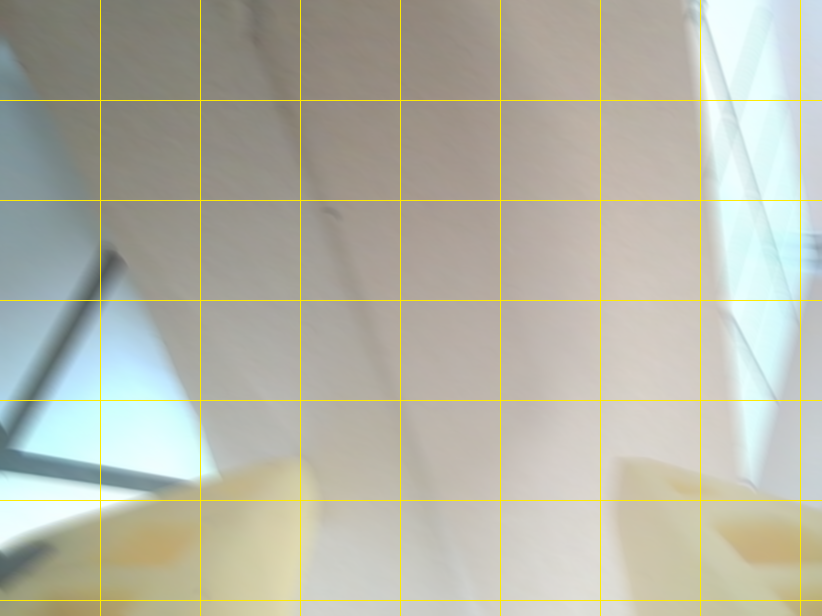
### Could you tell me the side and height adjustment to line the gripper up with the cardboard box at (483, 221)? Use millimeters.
Right by 4 millimetres and up by 40 millimetres

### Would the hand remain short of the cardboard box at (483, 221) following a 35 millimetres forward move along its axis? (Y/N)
N

